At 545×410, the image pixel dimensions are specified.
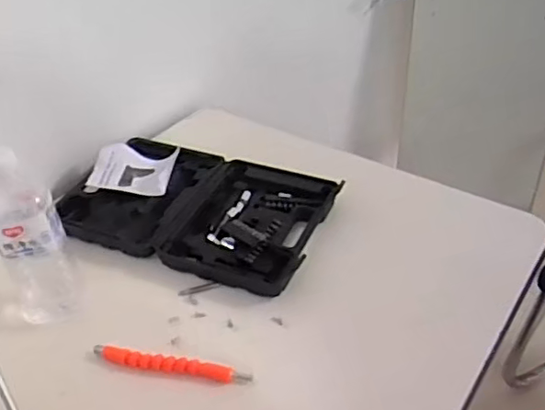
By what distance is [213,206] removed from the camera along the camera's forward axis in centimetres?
78.4

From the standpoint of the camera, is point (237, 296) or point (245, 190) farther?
point (245, 190)

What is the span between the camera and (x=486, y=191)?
159.7 centimetres

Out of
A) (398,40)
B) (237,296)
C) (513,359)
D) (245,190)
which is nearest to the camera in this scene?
(237,296)

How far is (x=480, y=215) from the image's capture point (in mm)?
731

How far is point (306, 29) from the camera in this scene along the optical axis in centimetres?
137.7

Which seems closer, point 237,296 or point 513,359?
point 237,296

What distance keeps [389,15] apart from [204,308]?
1008 millimetres

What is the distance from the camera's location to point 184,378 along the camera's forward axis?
1.971ft

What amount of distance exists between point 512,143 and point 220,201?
3.043ft

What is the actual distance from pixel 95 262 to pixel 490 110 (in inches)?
44.13

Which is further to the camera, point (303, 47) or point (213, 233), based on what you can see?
point (303, 47)

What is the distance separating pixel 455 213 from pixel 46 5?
68.9cm

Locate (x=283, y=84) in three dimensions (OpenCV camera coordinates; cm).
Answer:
(2.6, -28.3, 139.8)

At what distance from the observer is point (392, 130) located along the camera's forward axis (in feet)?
5.14

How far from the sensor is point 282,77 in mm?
1390

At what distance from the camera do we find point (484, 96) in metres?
1.49

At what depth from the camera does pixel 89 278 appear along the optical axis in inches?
27.52

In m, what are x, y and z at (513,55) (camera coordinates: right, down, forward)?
(0.552, -0.342, 1.368)

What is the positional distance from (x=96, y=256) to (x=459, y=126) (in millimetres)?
1166

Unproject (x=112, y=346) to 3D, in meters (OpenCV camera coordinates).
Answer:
(-0.168, 0.148, 0.631)

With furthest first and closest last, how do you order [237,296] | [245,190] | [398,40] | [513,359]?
[398,40], [513,359], [245,190], [237,296]

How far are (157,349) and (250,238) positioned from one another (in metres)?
0.17
